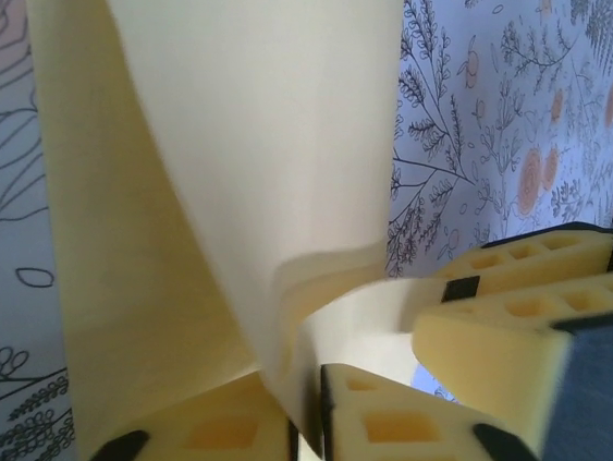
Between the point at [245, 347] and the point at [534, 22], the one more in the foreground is the point at [245, 347].
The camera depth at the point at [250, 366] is 4.0 inches.
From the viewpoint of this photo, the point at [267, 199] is 3.8 inches away.
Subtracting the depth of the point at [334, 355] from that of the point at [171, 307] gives -0.8 inches.
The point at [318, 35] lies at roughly 3.9 inches from the camera.
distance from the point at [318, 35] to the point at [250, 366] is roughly 3.2 inches
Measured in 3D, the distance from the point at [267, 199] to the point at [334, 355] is 1.6 inches.
